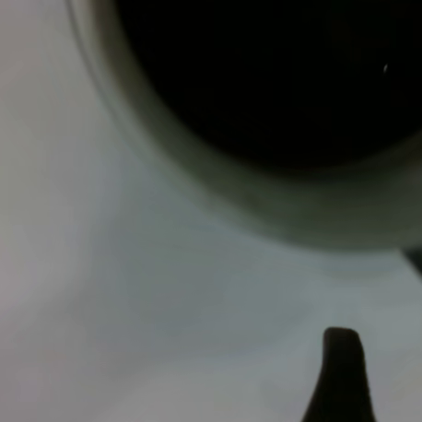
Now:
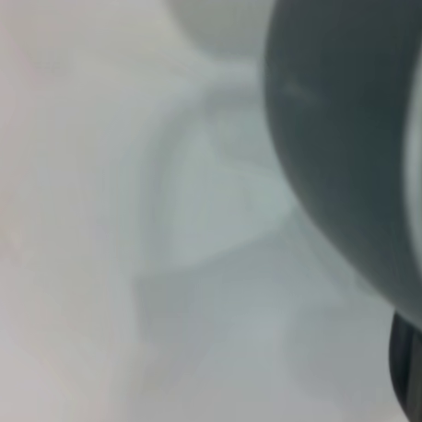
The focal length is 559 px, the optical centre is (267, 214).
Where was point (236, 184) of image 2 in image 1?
out of view
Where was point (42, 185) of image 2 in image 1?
out of view
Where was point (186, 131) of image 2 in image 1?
out of view
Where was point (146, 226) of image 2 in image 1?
out of view
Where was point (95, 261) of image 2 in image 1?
out of view
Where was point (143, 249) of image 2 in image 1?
out of view
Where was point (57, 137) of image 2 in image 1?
out of view
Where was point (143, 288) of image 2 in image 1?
out of view
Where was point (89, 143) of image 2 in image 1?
out of view
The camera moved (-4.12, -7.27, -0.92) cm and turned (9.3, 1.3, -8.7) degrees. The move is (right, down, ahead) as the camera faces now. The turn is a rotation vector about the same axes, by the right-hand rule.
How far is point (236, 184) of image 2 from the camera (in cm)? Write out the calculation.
Same point in image 1: out of view, so can't triangulate
Estimated depth ≈ 16.8 cm
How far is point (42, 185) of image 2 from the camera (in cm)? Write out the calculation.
Same point in image 1: out of view, so can't triangulate
Estimated depth ≈ 15.9 cm
